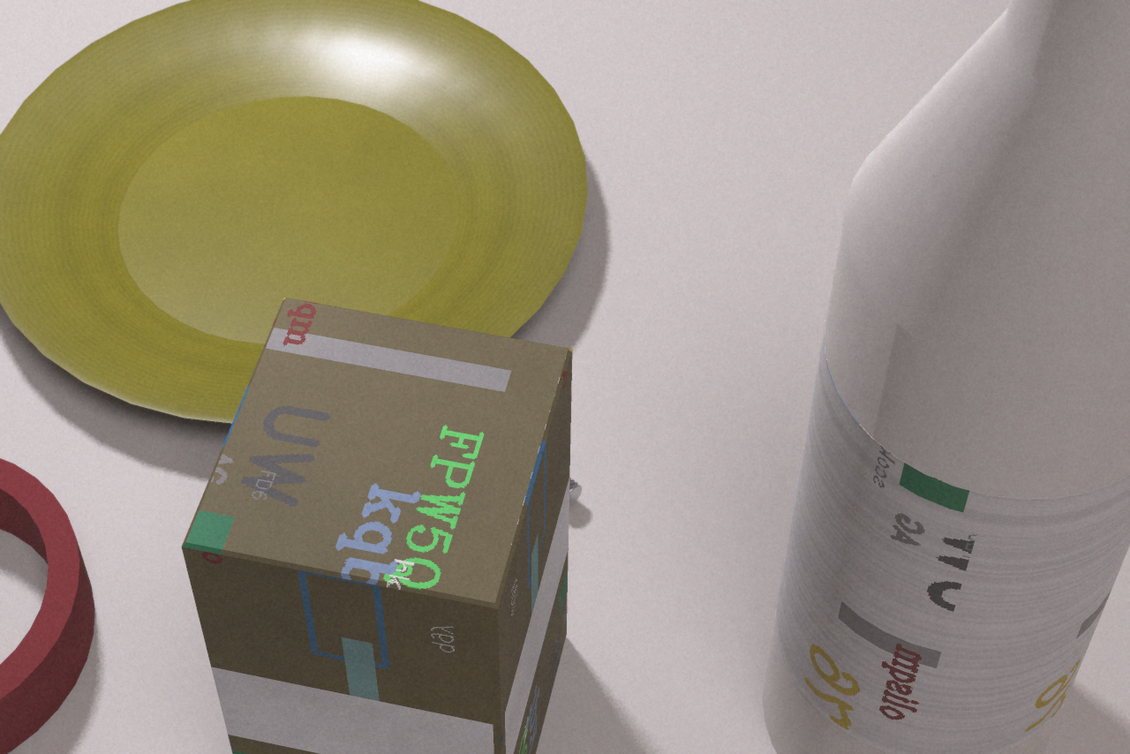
Query: Which has the larger depth value, the plate seen at column 278, row 188 or the box seen at column 387, row 539?
1: the box
2: the plate
Result: 2
Query: Please report the distance between the lens and pixel column 910, row 678.
1: 458 millimetres
2: 1721 millimetres
3: 888 millimetres
4: 3334 millimetres
Result: 1
Query: Less than 710 millimetres from the camera: is that where pixel column 5, row 666 is?
1: Yes
2: No
Result: 1
Query: Depth comparison between pixel column 520, row 94 and pixel column 363, row 558: which is farther?
1: pixel column 520, row 94
2: pixel column 363, row 558
Result: 1
Query: Who is nearer to the camera, pixel column 208, row 707 or pixel column 159, row 45?
1: pixel column 208, row 707
2: pixel column 159, row 45
Result: 1
Query: What's the z-distance of pixel column 302, row 157 from the camera?
1: 311 millimetres
2: 147 millimetres
3: 661 millimetres
4: 1402 millimetres
Result: 3
Query: Compute the norm of the vector from pixel column 5, row 666 to the box seen at column 387, row 539.
1: 39 millimetres
2: 76 millimetres
3: 148 millimetres
4: 20 millimetres
Result: 3
Query: Quick check: how far is the plate seen at column 278, row 188 from pixel column 910, row 678?
1: 289 millimetres
2: 426 millimetres
Result: 1
